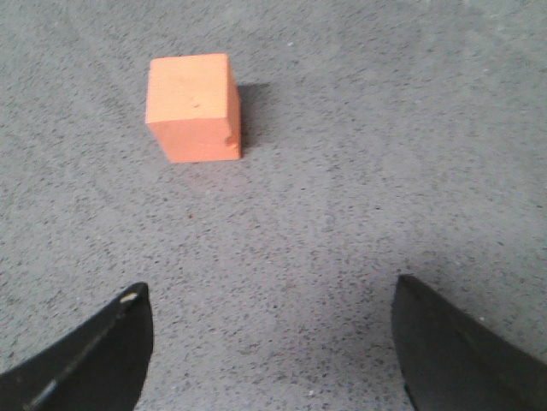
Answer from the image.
Q: What's the distance to pixel (150, 94) from the camera position?
A: Around 31.4 centimeters.
Q: Checking: how far is pixel (87, 33) from my camera right now?
A: About 43.0 centimeters.
Q: Pixel (139, 300) and pixel (220, 185): which of them is farther from the lens?
A: Pixel (220, 185) is deeper.
Q: How far back from the lens is pixel (416, 122)?
A: I'd say 35.6 centimeters.
Q: In three-dimensional space, how far apart are pixel (87, 33) and pixel (220, 185)?
A: I'd say 22.7 centimeters.
Q: Looking at this photo, what's the depth of pixel (125, 192)?
A: Estimated at 35.2 centimeters.
Q: Depth reading at pixel (216, 281)?
A: It's roughly 31.5 centimeters from the lens.
